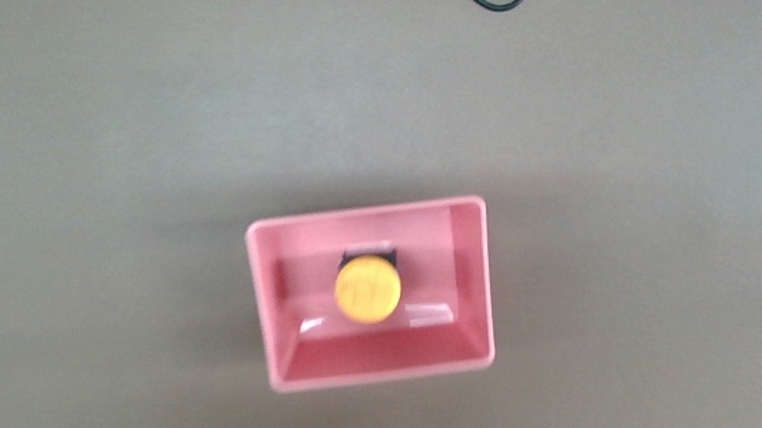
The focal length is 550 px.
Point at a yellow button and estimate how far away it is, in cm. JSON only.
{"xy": [368, 282], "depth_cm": 32.5}
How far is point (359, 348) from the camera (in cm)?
38.8
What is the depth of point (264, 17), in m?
0.366
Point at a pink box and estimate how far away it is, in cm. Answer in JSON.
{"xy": [437, 334], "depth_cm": 40.0}
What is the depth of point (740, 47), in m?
0.382
